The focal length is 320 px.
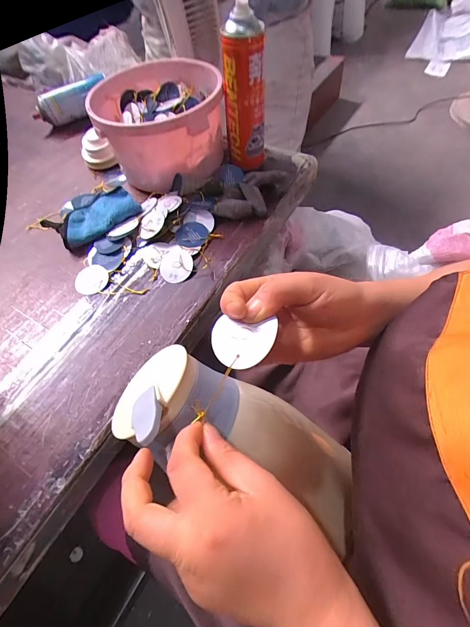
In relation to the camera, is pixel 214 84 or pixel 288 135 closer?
pixel 214 84

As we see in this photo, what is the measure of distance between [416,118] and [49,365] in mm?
1692

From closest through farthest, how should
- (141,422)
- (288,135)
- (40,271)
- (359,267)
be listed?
(141,422)
(40,271)
(359,267)
(288,135)

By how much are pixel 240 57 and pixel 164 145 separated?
0.159 m

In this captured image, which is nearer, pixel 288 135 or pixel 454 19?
pixel 288 135

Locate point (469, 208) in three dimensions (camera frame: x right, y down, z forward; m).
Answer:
(1.093, -0.489, 1.511)

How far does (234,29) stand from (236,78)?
2.16 inches

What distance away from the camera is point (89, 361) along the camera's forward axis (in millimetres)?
423

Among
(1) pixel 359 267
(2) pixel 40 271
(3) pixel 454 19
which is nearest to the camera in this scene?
(2) pixel 40 271

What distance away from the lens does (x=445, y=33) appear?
54.75 inches

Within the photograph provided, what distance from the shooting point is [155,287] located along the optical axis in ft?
1.566

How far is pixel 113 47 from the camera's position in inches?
46.81

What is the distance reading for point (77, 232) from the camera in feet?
1.723

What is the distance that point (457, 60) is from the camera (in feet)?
4.748

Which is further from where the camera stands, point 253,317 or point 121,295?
point 121,295

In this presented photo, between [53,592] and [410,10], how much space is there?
229.9cm

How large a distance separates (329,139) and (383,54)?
16.44 inches

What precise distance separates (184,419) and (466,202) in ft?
5.834

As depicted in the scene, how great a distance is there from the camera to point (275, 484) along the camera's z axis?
201 millimetres

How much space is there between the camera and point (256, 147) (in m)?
0.566

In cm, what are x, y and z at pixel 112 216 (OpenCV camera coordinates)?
(-19.8, -15.6, 52.3)

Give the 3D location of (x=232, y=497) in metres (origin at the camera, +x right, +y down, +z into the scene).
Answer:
(-0.002, 0.101, 0.178)

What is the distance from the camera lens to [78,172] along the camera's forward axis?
646 mm
